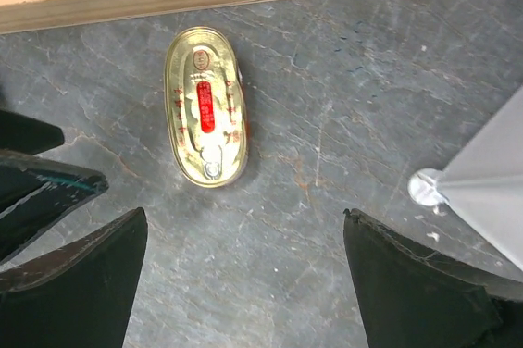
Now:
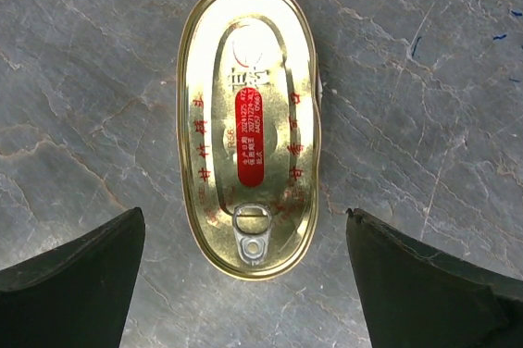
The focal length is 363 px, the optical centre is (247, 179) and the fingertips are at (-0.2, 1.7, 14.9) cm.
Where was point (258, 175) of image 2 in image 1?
[212, 126]
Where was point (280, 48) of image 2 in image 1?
[218, 59]
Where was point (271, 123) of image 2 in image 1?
[216, 97]
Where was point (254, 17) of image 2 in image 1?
[203, 45]
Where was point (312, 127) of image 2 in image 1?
[239, 97]
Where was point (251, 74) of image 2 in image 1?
[204, 73]
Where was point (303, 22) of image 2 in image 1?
[228, 45]
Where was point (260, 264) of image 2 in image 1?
[217, 178]
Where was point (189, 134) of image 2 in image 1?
[172, 108]
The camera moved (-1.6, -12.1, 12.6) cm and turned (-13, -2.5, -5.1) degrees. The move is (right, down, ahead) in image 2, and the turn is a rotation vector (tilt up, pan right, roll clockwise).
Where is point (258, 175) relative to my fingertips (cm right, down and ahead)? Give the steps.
Same point in image 1: (212, 126)
Lens distortion: small
Corrected for the turn = (212, 126) rotated by (13, 2.5, 5.1) degrees = (235, 35)
Shift in y = 35 - 175 = -140 px
Pixels from centre = 35 - 179 = -144 px
Depth = (focal length * move down - pixels from centre * move ahead) / shift = (363 * (-12.1) - (-144) * 12.6) / (-140) = (-4392.3 - (-1814.4)) / (-140) = -2577.9 / (-140) = 18.4 cm
Right of the camera = (x - centre x) * depth / focal length = (258 - 247) * 18.4 / 363 = 0.6 cm
Down from the camera = (y - centre y) * depth / focal length = (175 - 179) * 18.4 / 363 = -0.2 cm
Offset = (right, down, depth) - fingertips = (0.6, -0.2, 18.4) - (-0.2, 1.7, 14.9) = (0.8, -1.9, 3.5) cm
Is that point where the fingertips would close? no
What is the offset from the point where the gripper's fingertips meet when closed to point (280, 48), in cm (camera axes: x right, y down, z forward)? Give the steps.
Same point in image 1: (218, 59)
Lens distortion: small
Corrected for the turn = (218, 59) rotated by (13, 2.5, 5.1) degrees = (247, -43)
Shift in y = -43 - 48 = -91 px
Pixels from centre = -43 - 179 = -222 px
Depth = (focal length * move down - pixels from centre * move ahead) / shift = (363 * (-12.1) - (-222) * 12.6) / (-91) = (-4392.3 - (-2797.2)) / (-91) = -1595.1 / (-91) = 17.5 cm
Right of the camera = (x - centre x) * depth / focal length = (280 - 247) * 17.5 / 363 = 1.6 cm
Down from the camera = (y - centre y) * depth / focal length = (48 - 179) * 17.5 / 363 = -6.3 cm
Offset = (right, down, depth) - fingertips = (1.6, -6.3, 17.5) - (-0.2, 1.7, 14.9) = (1.8, -8.0, 2.6) cm
Is that point where the fingertips would close? no
